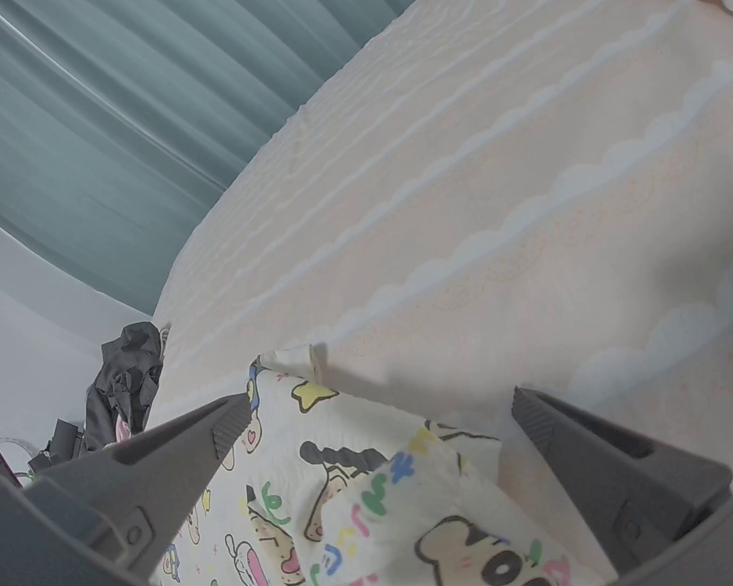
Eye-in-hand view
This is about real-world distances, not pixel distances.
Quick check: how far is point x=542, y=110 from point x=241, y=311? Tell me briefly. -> Estimated: 329 mm.
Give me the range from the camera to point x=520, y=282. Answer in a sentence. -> It's about 106 mm away.
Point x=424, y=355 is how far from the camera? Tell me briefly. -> Roughly 125 mm from the viewpoint.
